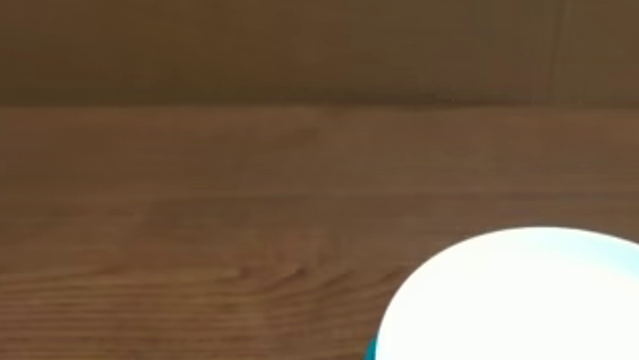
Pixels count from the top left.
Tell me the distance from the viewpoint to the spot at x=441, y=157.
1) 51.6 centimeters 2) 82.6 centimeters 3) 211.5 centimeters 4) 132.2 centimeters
1
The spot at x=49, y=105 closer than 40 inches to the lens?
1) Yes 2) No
1
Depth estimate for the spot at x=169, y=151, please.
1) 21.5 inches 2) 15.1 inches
1
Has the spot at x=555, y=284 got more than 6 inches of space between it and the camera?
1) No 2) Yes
2
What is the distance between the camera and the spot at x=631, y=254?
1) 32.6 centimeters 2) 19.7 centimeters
1
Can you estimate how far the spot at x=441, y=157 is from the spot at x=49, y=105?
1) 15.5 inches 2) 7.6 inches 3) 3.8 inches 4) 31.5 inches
1
